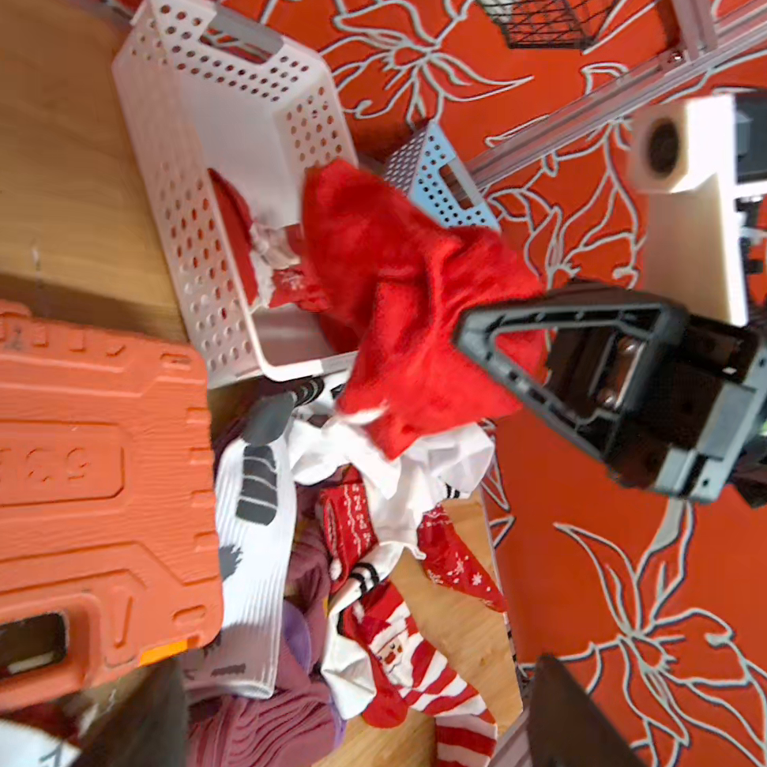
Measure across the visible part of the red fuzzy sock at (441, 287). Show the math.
Physical span ~ 8.3 cm
Edge pixels: (332, 319), (525, 264)
Span in the image = sqrt((525 - 332)**2 + (319 - 264)**2) = 201 px
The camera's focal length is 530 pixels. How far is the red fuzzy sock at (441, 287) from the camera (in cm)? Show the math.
Depth = focal length * physical span / span in the image = 530 * 8.3 / 201 = 21.9 cm
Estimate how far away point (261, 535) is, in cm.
40.3
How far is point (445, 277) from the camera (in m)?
0.212
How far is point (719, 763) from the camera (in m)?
0.647
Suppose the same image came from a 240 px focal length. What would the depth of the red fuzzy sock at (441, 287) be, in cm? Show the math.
Depth = focal length * physical span / span in the image = 240 * 8.3 / 201 = 9.9 cm
